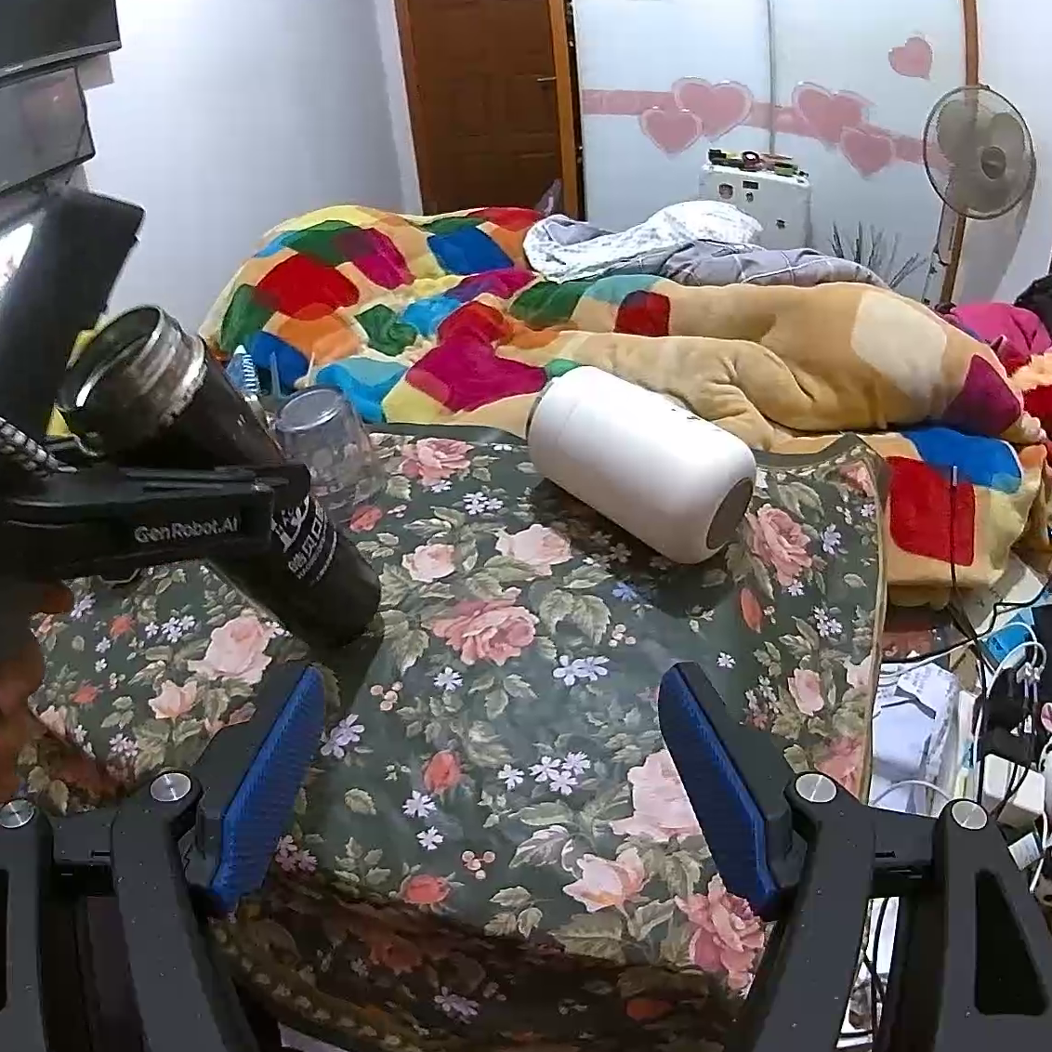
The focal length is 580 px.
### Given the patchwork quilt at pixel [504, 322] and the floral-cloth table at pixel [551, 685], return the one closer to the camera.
The floral-cloth table.

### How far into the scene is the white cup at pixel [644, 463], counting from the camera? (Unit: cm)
The white cup at pixel [644, 463] sits about 31.4 centimetres away.

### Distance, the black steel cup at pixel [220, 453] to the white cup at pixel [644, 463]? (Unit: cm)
22.2 centimetres

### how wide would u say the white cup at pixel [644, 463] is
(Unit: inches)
It's about 3.2 inches across.

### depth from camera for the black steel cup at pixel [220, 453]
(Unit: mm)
Roughly 190 millimetres.

